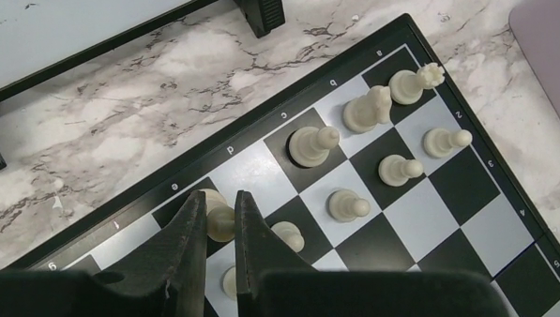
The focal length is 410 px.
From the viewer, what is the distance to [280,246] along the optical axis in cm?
9.5

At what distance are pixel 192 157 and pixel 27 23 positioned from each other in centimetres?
8.9

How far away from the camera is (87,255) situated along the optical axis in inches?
6.87

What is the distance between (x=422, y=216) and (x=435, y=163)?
2.9 centimetres

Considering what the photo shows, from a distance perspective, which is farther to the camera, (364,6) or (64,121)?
(364,6)

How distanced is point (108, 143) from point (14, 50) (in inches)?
2.36

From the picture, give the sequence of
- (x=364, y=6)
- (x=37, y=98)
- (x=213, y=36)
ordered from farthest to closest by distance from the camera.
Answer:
(x=364, y=6) → (x=213, y=36) → (x=37, y=98)

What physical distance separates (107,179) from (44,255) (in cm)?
4.5

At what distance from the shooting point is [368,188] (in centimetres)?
21.1

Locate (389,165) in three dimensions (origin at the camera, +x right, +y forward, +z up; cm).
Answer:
(5.4, 20.8, -0.3)

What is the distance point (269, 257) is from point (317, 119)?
0.423 feet

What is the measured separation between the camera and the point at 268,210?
196 mm

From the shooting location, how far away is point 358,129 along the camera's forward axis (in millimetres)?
206

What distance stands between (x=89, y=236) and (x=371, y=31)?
18.7 cm

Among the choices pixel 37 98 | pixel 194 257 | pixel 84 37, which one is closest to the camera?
pixel 194 257

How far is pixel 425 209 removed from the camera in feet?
0.714

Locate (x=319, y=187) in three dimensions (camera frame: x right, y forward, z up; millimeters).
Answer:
(19, 204, -14)

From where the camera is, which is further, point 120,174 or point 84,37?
point 120,174

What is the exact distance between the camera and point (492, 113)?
0.254 meters

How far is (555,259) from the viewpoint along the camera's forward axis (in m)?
0.235

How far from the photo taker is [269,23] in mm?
200

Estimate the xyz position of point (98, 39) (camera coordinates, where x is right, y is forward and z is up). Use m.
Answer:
(-0.081, 0.173, 0.053)

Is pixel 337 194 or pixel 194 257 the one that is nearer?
pixel 194 257
